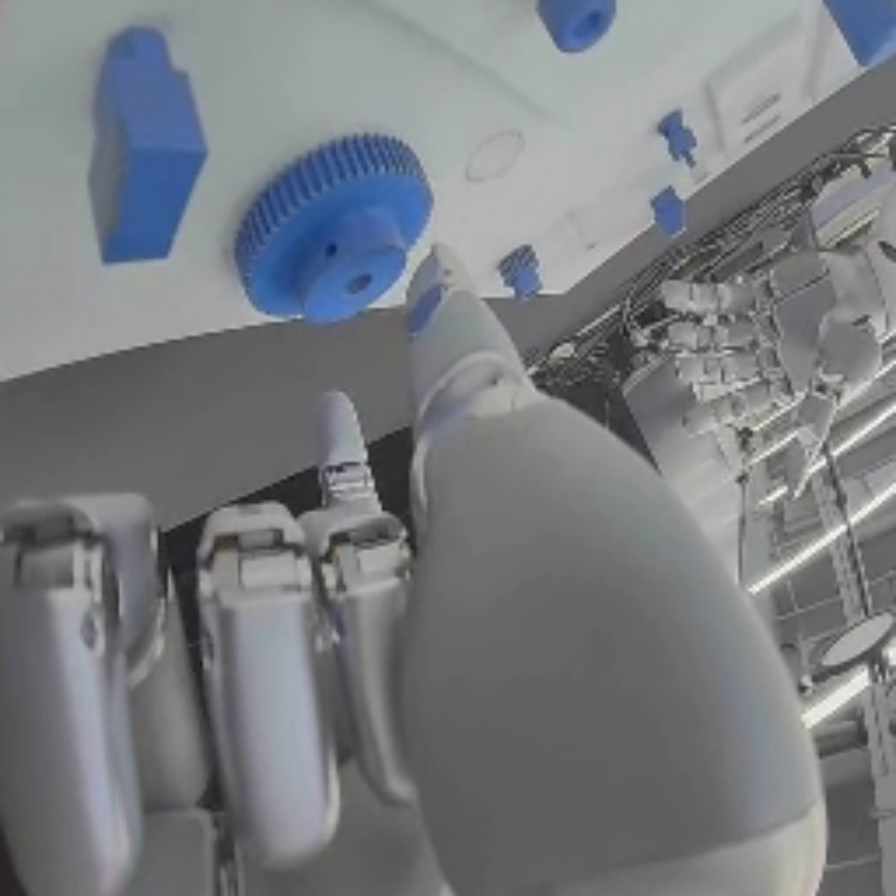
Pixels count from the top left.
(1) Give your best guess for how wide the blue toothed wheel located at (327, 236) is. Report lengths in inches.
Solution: 2.2
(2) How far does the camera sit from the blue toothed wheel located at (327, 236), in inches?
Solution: 4.6
